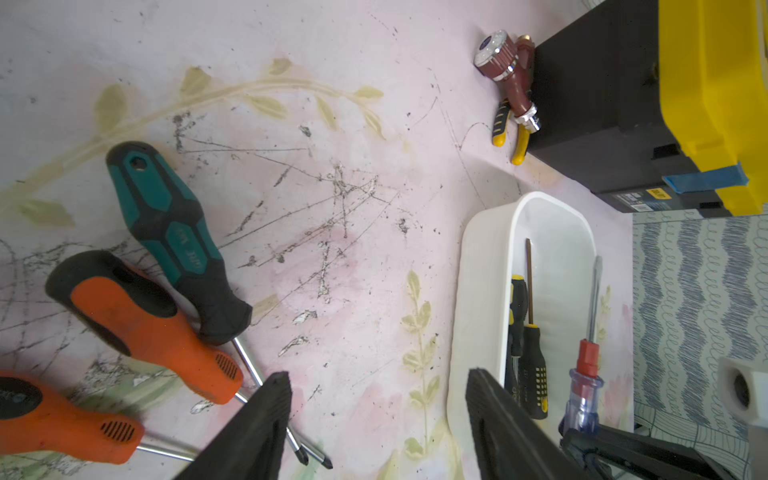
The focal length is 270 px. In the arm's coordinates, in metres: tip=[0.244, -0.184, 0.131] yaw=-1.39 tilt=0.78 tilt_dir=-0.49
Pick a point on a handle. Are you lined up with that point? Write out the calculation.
Handle: pixel (161, 207)
Where the gripper would land if lowered straight down: (293, 326)
Gap right in the picture ≈ -0.075 m
Gap up in the picture ≈ 0.067 m
Picture right, in the arm's axes = (cos(yaw), sin(yaw)) = (cos(-1.39), sin(-1.39)) = (0.180, -0.984)
Picture up, in the arm's axes = (-sin(yaw), cos(yaw)) = (0.984, 0.180)
Move = gap right × picture right + gap up × picture up = -0.075 × (0.180, -0.984) + 0.067 × (0.984, 0.180) = (0.052, 0.086) m
New position = tip + move = (0.244, -0.184) + (0.052, 0.086) = (0.296, -0.098) m
Distance to move = √(0.052² + 0.086²) = 0.100 m
Lined up (within 0.02 m)? 0.100 ≥ 0.02, so no
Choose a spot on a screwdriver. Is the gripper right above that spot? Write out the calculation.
Screwdriver: pixel (102, 445)
Where the gripper would land if lowered straight down: (293, 326)
Gap right in the picture ≈ -0.092 m
Gap up in the picture ≈ -0.041 m
Picture right, in the arm's axes = (cos(yaw), sin(yaw)) = (cos(-1.39), sin(-1.39)) = (0.180, -0.984)
Picture up, in the arm's axes = (-sin(yaw), cos(yaw)) = (0.984, 0.180)
Move = gap right × picture right + gap up × picture up = -0.092 × (0.180, -0.984) + (-0.041) × (0.984, 0.180) = (-0.057, 0.083) m
New position = tip + move = (0.244, -0.184) + (-0.057, 0.083) = (0.187, -0.101) m
Distance to move = √((-0.057)² + 0.083²) = 0.101 m
Lined up (within 0.02 m)? 0.101 ≥ 0.02, so no
